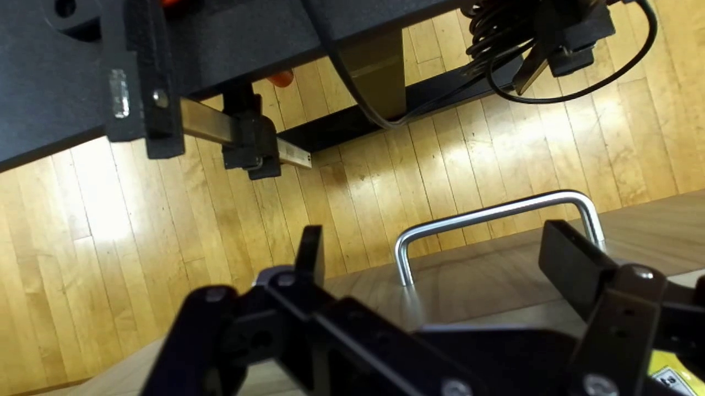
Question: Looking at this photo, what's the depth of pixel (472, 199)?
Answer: 93.2 centimetres

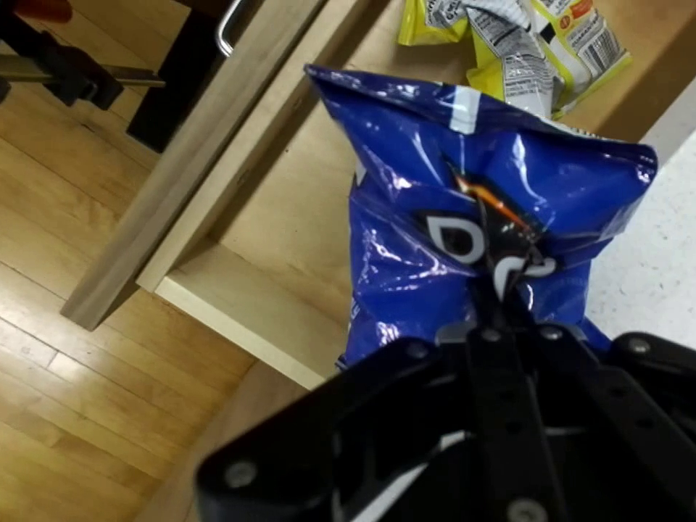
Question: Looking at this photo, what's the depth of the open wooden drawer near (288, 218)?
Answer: 40.1 centimetres

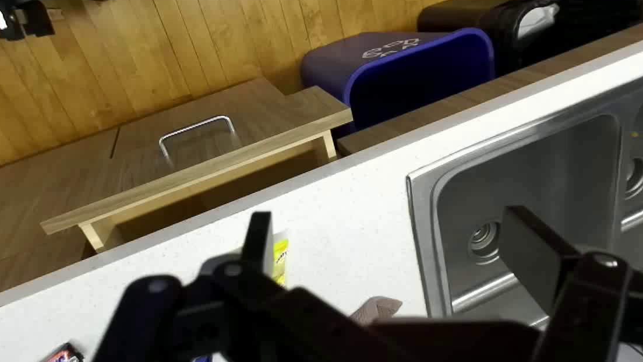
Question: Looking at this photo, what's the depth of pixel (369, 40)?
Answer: 114.8 centimetres

